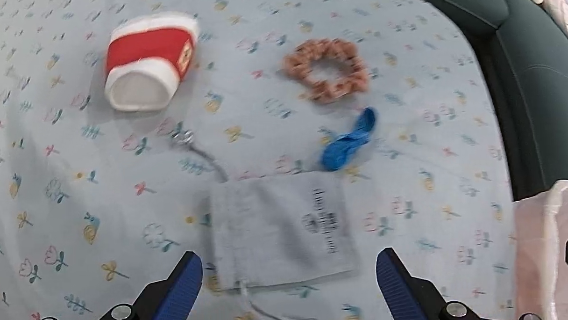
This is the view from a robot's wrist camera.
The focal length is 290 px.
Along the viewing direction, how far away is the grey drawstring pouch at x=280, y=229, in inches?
~7.6 inches
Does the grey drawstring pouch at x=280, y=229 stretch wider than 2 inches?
yes
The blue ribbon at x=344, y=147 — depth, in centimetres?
~21.4 centimetres
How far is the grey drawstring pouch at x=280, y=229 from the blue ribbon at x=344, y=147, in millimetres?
~78 millimetres
